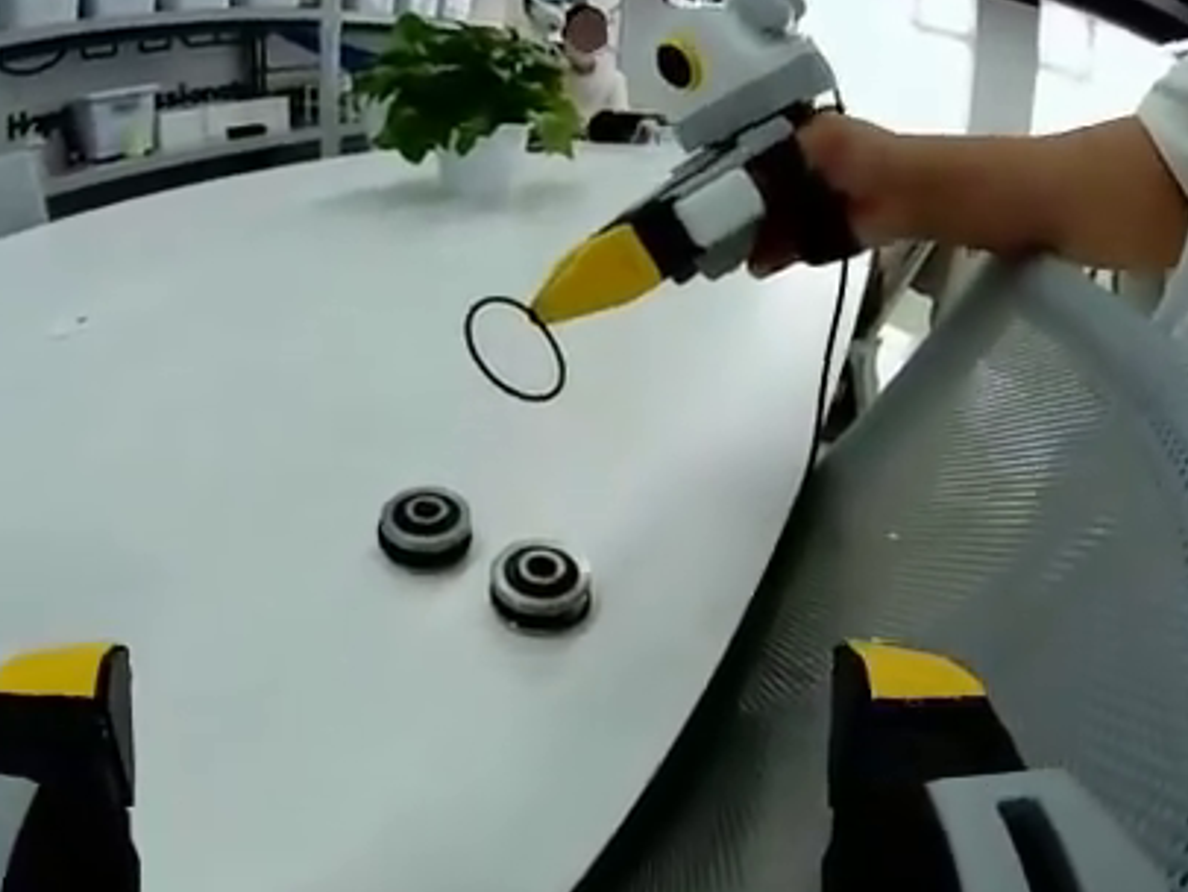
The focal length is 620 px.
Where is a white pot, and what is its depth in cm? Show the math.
Position in the image: (476, 171)
Endpoints: (441, 164), (517, 164)
Size in the image = 517 - 441 = 76 px
True size ~ 12.1 cm
Depth = focal length * true size / size in the image = 620 * 12.1 / 76 = 98.7 cm
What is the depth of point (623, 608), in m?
0.255
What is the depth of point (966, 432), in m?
0.233
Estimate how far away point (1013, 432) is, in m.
0.200
